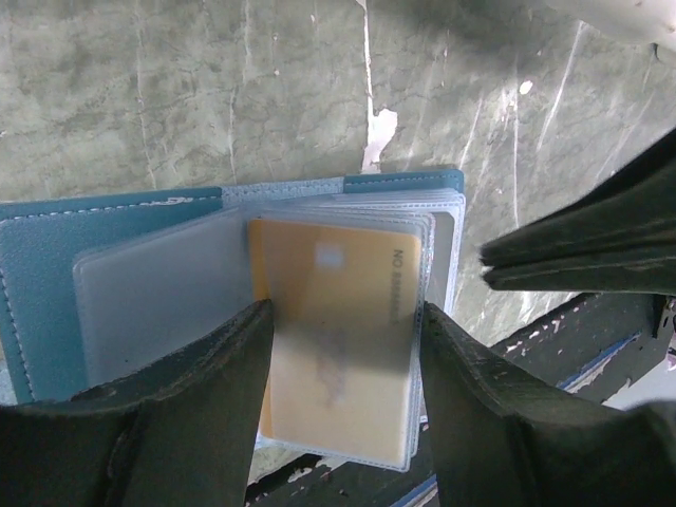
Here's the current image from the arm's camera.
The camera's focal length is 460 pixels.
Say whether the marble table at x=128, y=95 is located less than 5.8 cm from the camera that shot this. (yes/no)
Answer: No.
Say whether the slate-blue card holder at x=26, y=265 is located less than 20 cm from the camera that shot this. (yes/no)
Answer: Yes.
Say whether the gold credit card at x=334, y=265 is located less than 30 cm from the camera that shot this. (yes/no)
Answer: Yes.
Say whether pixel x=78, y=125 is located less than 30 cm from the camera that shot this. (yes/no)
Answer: Yes.
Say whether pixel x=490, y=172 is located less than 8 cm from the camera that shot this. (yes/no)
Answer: No.
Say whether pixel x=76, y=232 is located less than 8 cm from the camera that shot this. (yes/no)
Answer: No.
